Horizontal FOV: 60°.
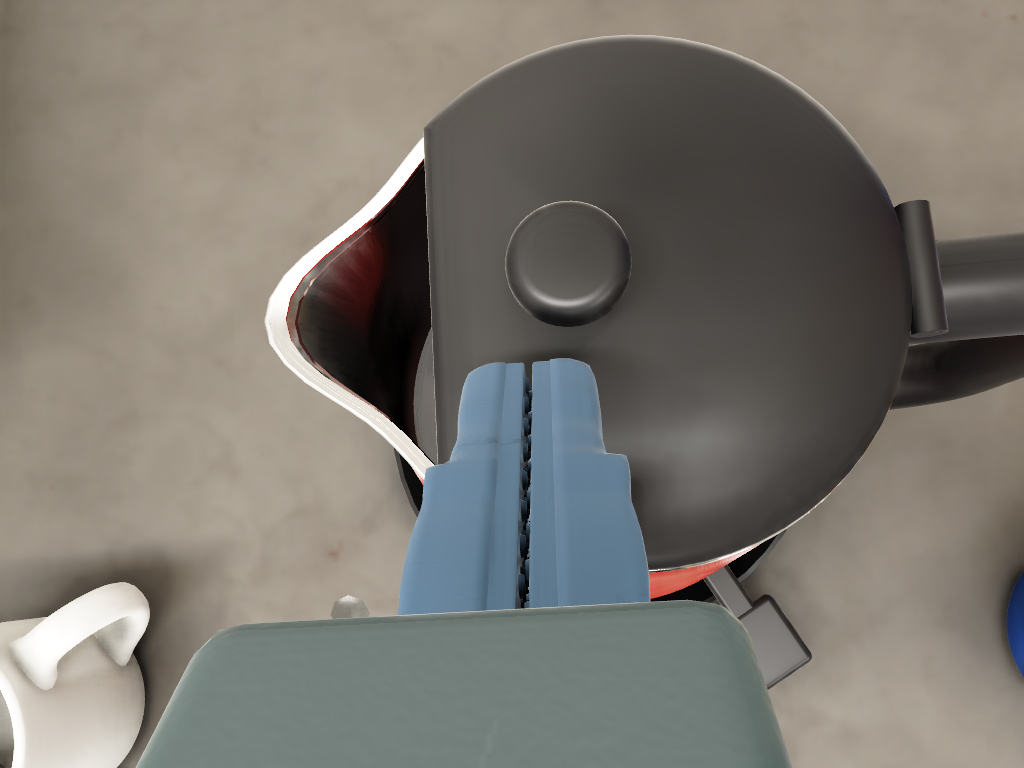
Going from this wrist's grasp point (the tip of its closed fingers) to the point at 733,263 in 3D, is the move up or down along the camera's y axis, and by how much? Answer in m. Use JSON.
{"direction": "up", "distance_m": 0.028}

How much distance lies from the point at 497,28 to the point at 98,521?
0.302m

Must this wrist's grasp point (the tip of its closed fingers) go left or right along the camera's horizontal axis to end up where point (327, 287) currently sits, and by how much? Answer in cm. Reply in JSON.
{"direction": "left", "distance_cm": 4.7}

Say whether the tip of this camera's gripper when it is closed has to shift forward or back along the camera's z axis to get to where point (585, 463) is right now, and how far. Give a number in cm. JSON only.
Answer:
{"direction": "back", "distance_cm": 4.2}

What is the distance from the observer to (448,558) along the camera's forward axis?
109 mm

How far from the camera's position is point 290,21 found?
44.7 centimetres

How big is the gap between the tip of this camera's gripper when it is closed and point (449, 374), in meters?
0.026

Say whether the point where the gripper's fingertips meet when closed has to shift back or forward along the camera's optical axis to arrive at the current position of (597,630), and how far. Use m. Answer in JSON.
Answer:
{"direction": "back", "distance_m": 0.121}

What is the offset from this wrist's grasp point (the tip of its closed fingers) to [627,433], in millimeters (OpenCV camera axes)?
(19, 7, 10)

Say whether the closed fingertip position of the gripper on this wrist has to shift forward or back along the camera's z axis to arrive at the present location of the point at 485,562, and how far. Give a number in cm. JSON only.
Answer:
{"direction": "back", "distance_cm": 6.1}

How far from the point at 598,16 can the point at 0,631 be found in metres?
0.374

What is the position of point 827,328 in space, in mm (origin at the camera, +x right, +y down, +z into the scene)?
(64, -11, 181)

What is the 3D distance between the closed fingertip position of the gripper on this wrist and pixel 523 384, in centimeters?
1.3

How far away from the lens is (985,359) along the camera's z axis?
0.901ft

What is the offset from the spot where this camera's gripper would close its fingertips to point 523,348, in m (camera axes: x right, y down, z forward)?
(-0.001, -0.011, 0.015)

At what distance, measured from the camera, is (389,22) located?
44.3cm

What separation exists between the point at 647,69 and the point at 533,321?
2.43 inches

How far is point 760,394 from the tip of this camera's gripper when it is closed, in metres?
0.047

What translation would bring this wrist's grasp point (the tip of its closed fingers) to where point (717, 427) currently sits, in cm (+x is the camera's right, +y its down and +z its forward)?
(3.7, 0.5, 1.0)

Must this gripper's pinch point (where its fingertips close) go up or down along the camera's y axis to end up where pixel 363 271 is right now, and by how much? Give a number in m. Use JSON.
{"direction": "up", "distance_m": 0.031}
